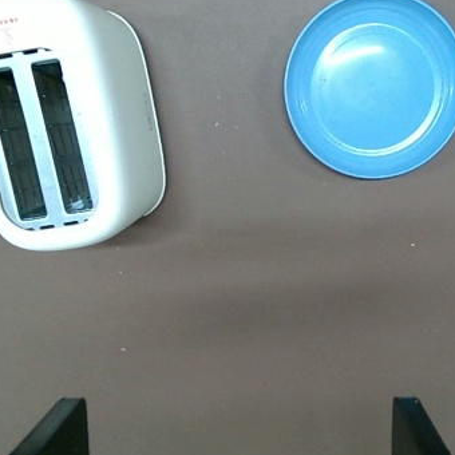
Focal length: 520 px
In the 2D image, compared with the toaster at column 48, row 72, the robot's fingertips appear lower.
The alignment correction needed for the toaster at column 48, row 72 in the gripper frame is 18.4 cm left and 15.8 cm up.
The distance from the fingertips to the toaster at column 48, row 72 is 38.0 cm.
